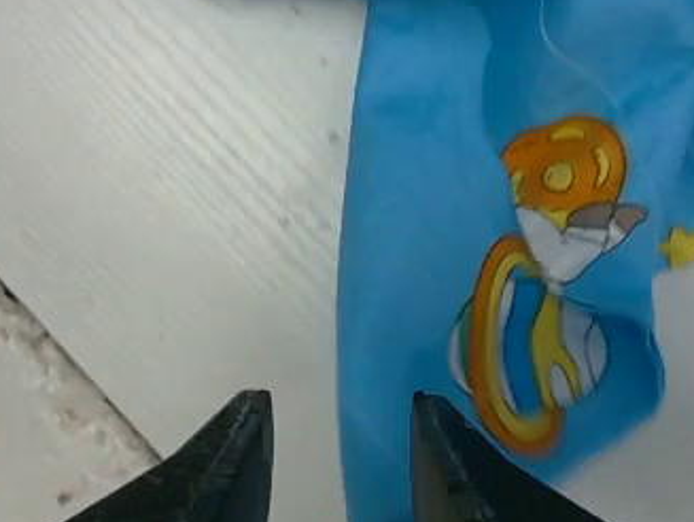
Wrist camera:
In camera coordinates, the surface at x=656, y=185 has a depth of 8.5 inches.
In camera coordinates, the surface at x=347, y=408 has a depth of 9.5 inches.
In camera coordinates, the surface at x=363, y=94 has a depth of 9.0 inches.
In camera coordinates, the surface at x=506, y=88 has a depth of 8.7 inches.
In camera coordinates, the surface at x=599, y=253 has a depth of 8.7 inches.
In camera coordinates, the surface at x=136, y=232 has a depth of 9.7 inches.
